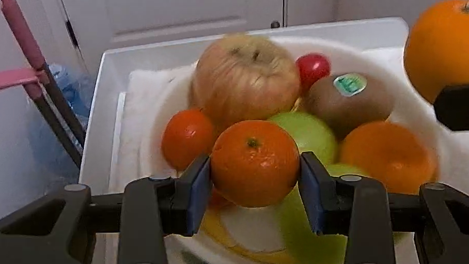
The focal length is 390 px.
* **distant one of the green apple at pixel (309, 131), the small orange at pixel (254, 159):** green apple
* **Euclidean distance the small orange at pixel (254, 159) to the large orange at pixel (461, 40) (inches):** 3.5
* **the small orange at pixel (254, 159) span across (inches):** 1.3
